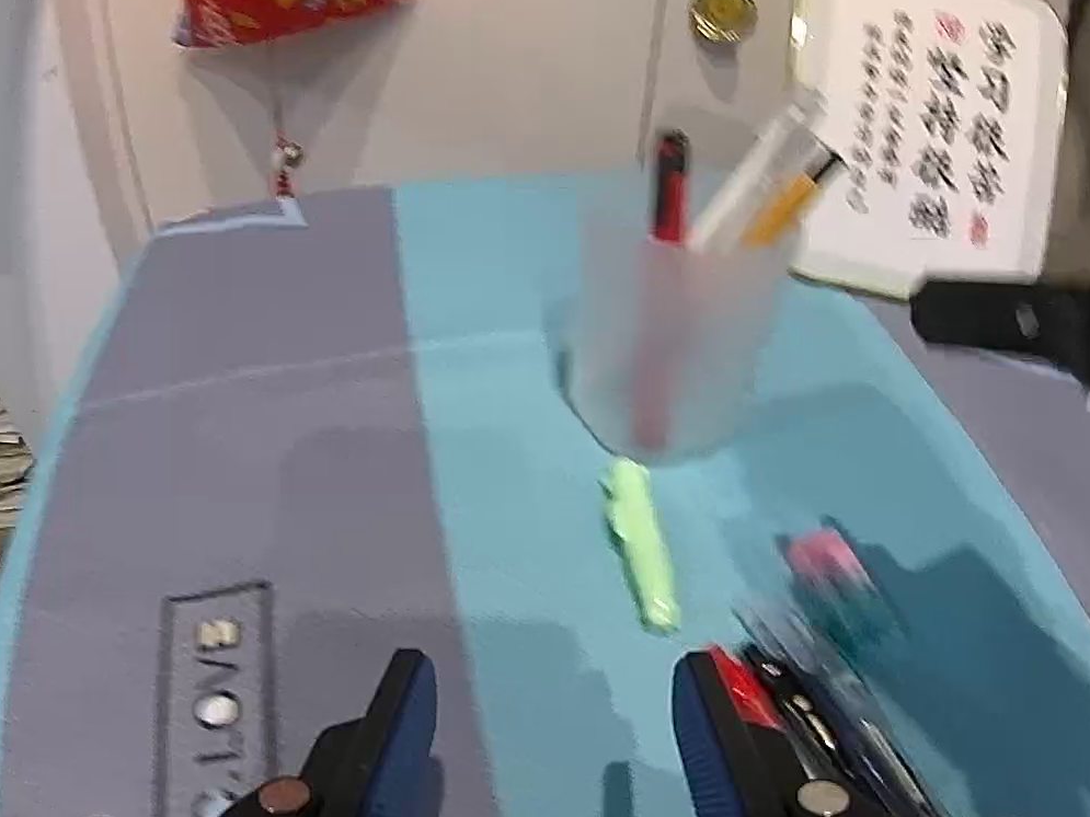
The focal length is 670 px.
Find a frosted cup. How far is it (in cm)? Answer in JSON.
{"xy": [670, 325], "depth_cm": 21.0}
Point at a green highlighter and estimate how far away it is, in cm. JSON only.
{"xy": [634, 522], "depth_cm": 22.6}
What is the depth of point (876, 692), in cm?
20.0
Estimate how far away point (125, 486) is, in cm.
22.9
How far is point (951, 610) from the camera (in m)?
0.223
